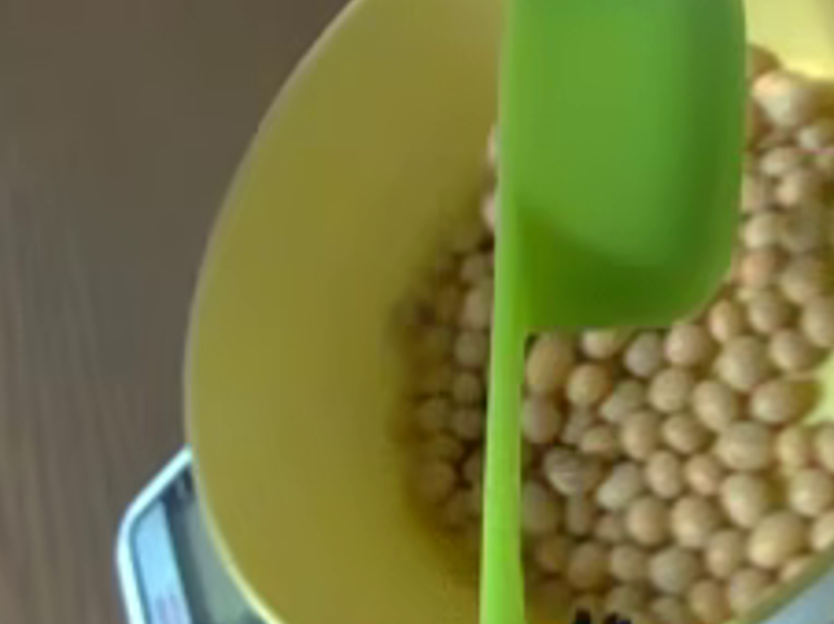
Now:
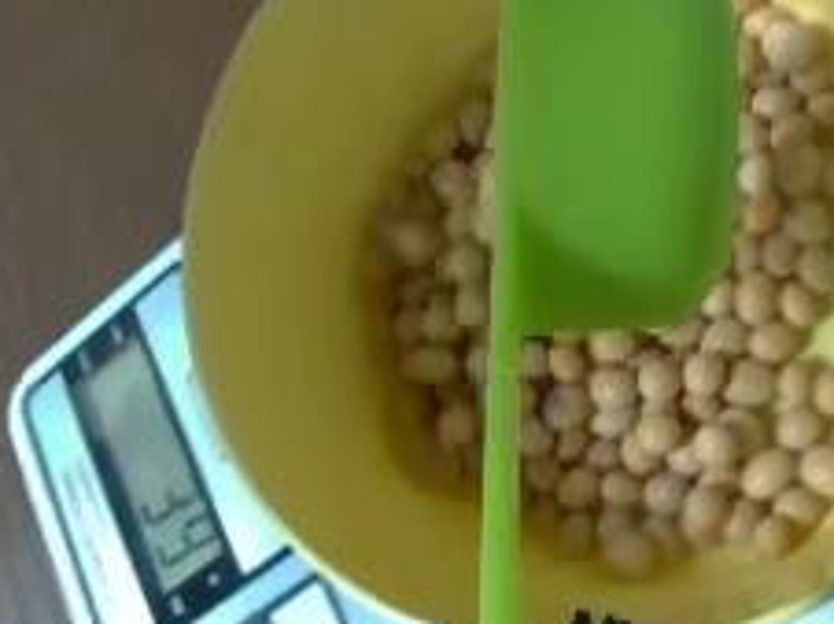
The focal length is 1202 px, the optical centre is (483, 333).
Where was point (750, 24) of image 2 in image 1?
[758, 87]
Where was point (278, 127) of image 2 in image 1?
[295, 222]
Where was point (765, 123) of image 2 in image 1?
[772, 182]
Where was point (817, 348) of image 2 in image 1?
[825, 409]
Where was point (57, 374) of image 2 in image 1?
[158, 505]
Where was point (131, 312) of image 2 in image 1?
hidden
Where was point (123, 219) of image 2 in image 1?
hidden
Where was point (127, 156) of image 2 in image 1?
hidden
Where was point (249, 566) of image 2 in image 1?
out of view
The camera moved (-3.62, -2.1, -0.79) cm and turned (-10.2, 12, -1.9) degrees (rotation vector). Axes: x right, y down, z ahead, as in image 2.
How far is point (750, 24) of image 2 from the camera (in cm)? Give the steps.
Same point in image 1: (758, 87)
Lens distortion: small
With the camera's turn undone = (758, 87) rotated by (10.2, -12, 1.9) degrees = (520, -132)
Disparity in x = 520 − 750 = -230 px
Pixels from centre = 520 − 483 = 37 px
Depth = (focal length × move right − pixels from centre × move ahead) / disparity = (1202 × (-3.62) − 37 × (-0.79)) / (-230) = (-4351.24 − (-29.23)) / (-230) = -4322.01 / (-230) = 18.8 cm
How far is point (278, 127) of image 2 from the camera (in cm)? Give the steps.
Same point in image 1: (295, 222)
Lens distortion: small
With the camera's turn undone = (295, 222) rotated by (10.2, -12, 1.9) degrees = (20, -25)
Disparity in x = 20 − 278 = -258 px
Pixels from centre = 20 − 483 = -463 px
Depth = (focal length × move right − pixels from centre × move ahead) / disparity = (1202 × (-3.62) − (-463) × (-0.79)) / (-258) = (-4351.24 − 365.77) / (-258) = -4717.01 / (-258) = 18.3 cm
